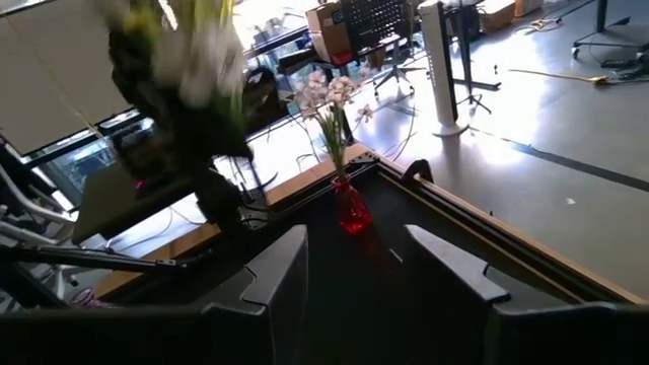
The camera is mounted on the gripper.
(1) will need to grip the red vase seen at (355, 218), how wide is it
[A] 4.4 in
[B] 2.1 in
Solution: [B] 2.1 in
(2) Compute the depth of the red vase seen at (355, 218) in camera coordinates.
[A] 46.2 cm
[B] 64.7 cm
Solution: [B] 64.7 cm
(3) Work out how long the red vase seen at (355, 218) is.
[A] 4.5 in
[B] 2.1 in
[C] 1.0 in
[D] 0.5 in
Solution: [A] 4.5 in
